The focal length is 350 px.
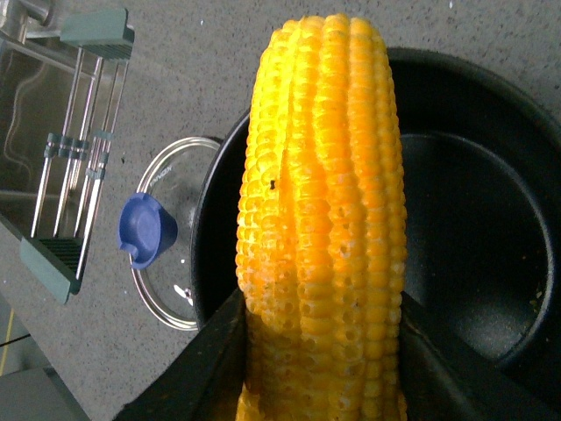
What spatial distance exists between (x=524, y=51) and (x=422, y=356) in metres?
0.167

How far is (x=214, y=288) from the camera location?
0.684ft

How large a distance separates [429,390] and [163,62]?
0.376 meters

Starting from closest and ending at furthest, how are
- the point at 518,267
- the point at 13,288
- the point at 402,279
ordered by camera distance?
the point at 402,279 → the point at 518,267 → the point at 13,288

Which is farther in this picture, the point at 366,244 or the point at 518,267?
the point at 518,267

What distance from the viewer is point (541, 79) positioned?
161 millimetres

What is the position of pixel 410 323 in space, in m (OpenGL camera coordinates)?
(0.030, -0.025, -0.081)

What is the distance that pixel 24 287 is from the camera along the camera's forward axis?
0.554m

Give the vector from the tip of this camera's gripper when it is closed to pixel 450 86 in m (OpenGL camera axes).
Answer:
(0.061, 0.074, -0.039)

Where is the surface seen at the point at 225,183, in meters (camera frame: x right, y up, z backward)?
(-0.031, 0.017, -0.198)

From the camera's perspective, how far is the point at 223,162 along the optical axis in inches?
7.55

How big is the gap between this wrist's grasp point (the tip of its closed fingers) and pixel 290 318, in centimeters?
2.1

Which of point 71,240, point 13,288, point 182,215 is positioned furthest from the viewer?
point 13,288

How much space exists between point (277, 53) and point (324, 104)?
25 millimetres

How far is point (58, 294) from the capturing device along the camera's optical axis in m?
0.471

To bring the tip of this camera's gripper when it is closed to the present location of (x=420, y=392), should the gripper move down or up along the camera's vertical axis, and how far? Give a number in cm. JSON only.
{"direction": "down", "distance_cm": 1.8}

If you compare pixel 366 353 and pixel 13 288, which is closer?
pixel 366 353

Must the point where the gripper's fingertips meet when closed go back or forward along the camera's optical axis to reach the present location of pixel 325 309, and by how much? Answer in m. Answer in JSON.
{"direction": "back", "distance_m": 0.022}

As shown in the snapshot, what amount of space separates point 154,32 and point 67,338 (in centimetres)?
39.3

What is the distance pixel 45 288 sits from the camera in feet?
1.652

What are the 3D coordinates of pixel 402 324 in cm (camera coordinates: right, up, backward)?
(2.9, -2.7, -8.4)

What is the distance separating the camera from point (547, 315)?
0.157m

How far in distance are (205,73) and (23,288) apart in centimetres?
48.9

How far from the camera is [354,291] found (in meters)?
0.079

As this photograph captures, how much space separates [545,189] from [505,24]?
8.7cm

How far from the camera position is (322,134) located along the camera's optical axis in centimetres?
8.6

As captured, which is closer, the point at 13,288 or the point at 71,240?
the point at 71,240
